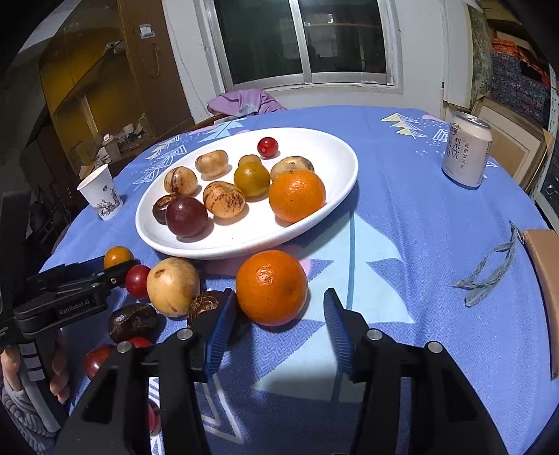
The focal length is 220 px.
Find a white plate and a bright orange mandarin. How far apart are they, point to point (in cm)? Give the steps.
White plate: at (332, 158), depth ≈ 23.9 cm
Bright orange mandarin: at (270, 285), depth ≈ 11.3 cm
Gap across the image ≈ 13.7 cm
Depth gap = 23.9 − 11.3 = 12.6 cm
Straight-line distance = √(gap across the image² + depth gap²) = √(13.7² + 12.6²) = 18.6 cm
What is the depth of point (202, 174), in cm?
26.8
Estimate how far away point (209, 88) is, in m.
1.097
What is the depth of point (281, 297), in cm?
11.3
